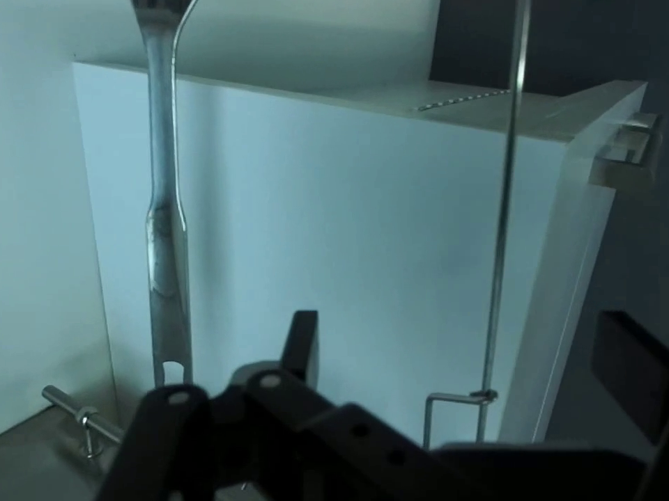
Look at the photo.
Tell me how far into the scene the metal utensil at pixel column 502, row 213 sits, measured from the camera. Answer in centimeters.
21.8
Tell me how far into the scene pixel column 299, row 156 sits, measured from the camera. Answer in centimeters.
26.7
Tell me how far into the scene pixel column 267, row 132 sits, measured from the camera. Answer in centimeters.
27.2
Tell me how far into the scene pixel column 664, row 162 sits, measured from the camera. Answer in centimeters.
69.4
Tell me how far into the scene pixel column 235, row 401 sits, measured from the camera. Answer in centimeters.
11.0
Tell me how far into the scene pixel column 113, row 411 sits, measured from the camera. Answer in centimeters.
43.2
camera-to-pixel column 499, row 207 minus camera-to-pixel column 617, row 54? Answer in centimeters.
-46.3
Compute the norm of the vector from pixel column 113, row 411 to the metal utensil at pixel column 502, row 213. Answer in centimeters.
36.6
